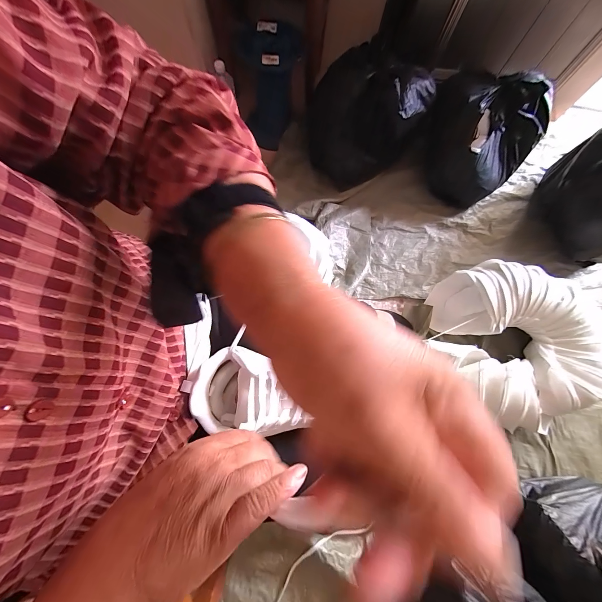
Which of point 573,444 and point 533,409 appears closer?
point 533,409

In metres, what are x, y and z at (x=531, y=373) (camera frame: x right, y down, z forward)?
(0.616, 0.194, 0.707)

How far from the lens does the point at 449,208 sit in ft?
3.312

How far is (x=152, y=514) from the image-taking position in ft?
0.544

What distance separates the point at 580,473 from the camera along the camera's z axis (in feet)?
2.538

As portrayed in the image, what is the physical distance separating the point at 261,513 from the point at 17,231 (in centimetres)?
21.8

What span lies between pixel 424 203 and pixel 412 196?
54 mm

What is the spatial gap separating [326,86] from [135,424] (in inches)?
38.89

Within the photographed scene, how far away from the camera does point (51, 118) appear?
0.480ft

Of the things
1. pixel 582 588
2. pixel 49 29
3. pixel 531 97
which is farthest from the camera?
pixel 531 97

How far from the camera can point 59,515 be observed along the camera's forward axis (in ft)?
0.596

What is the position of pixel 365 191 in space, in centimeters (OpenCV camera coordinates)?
(26.2, -44.7, 107.6)

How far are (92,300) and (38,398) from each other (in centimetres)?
6.5

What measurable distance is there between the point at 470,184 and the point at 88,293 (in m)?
1.124

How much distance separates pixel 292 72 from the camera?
83.5cm

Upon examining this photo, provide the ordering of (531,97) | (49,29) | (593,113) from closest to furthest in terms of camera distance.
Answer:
(49,29), (531,97), (593,113)

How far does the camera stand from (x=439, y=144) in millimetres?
851

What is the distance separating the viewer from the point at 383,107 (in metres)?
0.758

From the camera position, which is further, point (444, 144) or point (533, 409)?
point (444, 144)

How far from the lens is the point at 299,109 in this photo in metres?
0.930

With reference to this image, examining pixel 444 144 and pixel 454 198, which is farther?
pixel 454 198

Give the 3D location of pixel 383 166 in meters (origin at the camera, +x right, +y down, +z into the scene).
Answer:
(0.292, -0.473, 0.933)

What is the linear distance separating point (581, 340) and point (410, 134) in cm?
77.0
